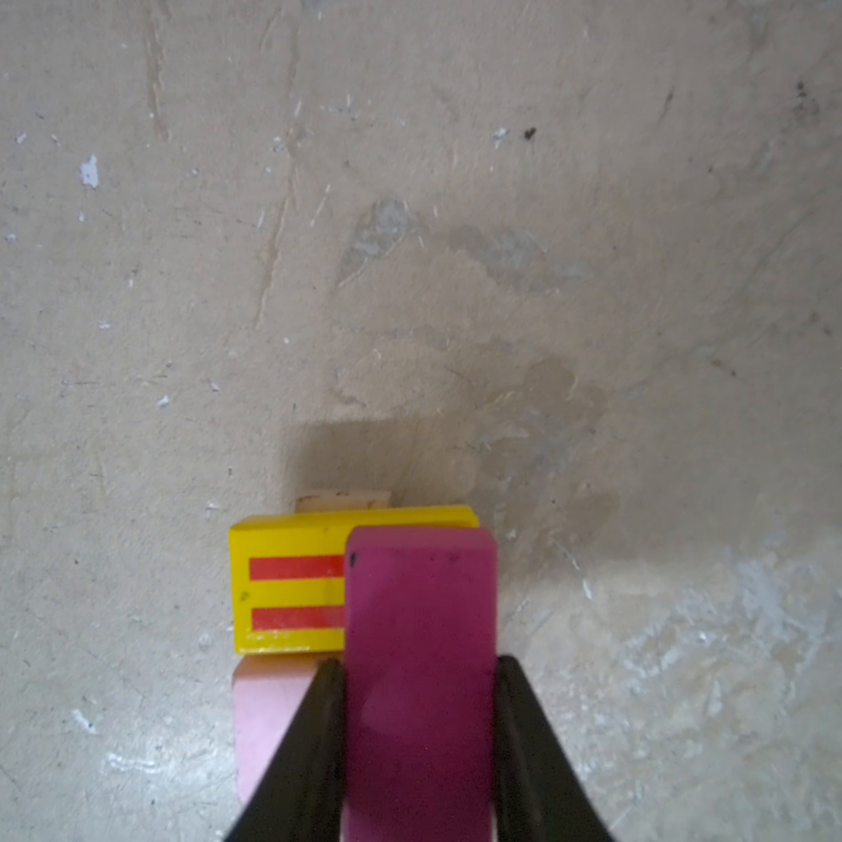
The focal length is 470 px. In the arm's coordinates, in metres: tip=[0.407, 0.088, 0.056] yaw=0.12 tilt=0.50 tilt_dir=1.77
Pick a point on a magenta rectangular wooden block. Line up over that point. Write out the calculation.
Magenta rectangular wooden block: pixel (420, 584)
Where the gripper would land: (405, 689)
Offset right in the picture ~ 0.004 m
Offset up in the picture ~ 0.022 m
Picture right, in the arm's axes = (cos(yaw), sin(yaw)) = (cos(0.12), sin(0.12)) = (0.993, 0.120)
Picture up, in the arm's axes = (-sin(yaw), cos(yaw)) = (-0.120, 0.993)
Move = offset right * picture right + offset up * picture up = 0.004 * (0.993, 0.120) + 0.022 * (-0.120, 0.993) = (0.001, 0.022) m
Target = tip + move = (0.407, 0.088) + (0.001, 0.022) = (0.408, 0.110) m
Distance to move = sqrt(0.001**2 + 0.022**2) = 0.022 m
Lined up before the move (within 0.02 m)? 0.022 >= 0.02, so no
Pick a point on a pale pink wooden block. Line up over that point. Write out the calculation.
Pale pink wooden block: pixel (266, 720)
Where the gripper would land: (405, 689)
Offset right in the picture ~ -0.032 m
Offset up in the picture ~ -0.014 m
Picture right, in the arm's axes = (cos(yaw), sin(yaw)) = (cos(0.12), sin(0.12)) = (0.993, 0.120)
Picture up, in the arm's axes = (-sin(yaw), cos(yaw)) = (-0.120, 0.993)
Move = offset right * picture right + offset up * picture up = -0.032 * (0.993, 0.120) + (-0.014) * (-0.120, 0.993) = (-0.030, -0.018) m
Target = tip + move = (0.407, 0.088) + (-0.030, -0.018) = (0.377, 0.070) m
Distance to move = sqrt((-0.030)**2 + (-0.018)**2) = 0.035 m
Lined up before the move (within 0.02 m)? 0.035 >= 0.02, so no
